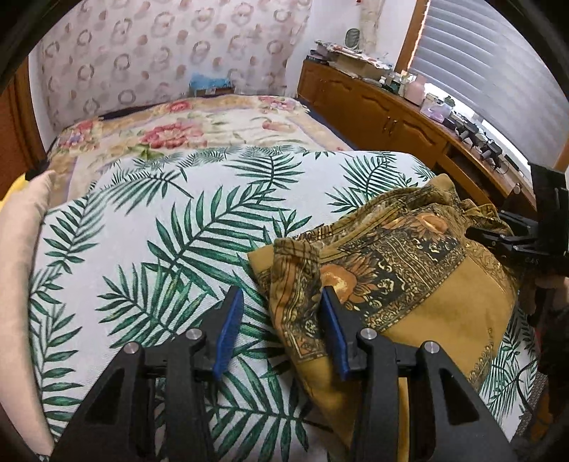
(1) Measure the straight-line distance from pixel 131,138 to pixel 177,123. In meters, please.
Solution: That's roughly 0.220 m.
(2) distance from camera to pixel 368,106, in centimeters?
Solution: About 122.7 cm from the camera.
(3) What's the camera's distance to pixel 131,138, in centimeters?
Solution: Roughly 68.3 cm.
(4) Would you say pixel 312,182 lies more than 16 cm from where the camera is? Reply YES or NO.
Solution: YES
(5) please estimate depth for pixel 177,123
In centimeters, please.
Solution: Depth: 79.1 cm.
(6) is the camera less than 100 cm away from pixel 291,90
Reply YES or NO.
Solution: NO
